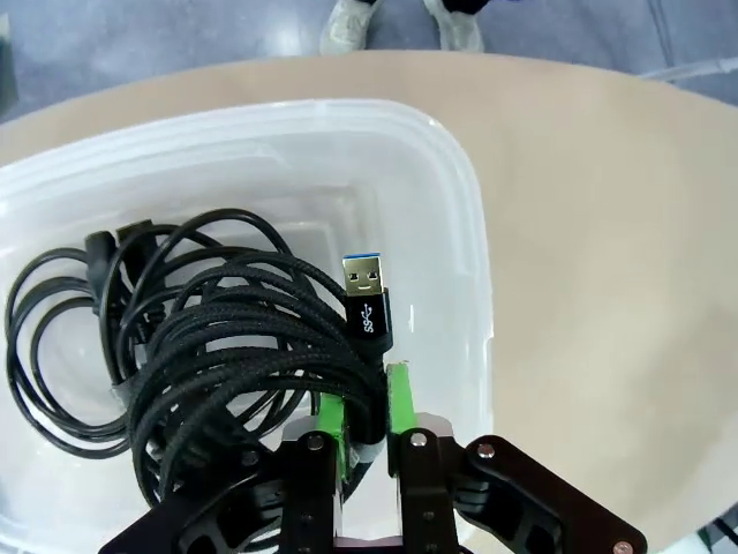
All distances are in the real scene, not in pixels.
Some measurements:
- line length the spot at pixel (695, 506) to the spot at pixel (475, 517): 58.5 cm.
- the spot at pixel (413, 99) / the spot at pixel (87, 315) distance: 24.6 cm.
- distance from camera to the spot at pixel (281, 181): 22.1 cm.
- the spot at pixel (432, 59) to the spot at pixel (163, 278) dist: 20.4 cm.
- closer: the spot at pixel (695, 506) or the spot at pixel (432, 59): The spot at pixel (432, 59).
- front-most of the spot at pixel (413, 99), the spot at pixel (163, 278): The spot at pixel (163, 278).
